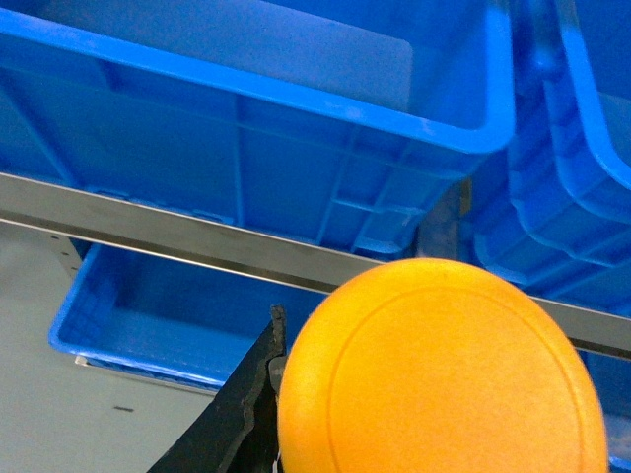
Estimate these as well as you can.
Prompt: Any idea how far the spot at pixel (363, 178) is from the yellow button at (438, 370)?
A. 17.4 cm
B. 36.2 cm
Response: A

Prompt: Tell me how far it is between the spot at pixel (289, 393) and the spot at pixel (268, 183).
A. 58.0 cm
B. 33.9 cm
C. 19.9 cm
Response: C

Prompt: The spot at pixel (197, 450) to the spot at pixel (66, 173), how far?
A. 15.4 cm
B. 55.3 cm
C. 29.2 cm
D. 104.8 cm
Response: C

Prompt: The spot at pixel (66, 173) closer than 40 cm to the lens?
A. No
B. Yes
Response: B

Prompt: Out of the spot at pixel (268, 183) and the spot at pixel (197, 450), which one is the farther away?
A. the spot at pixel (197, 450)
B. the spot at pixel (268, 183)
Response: B

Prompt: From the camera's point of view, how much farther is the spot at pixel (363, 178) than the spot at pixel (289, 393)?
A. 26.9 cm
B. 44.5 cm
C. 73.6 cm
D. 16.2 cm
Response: D

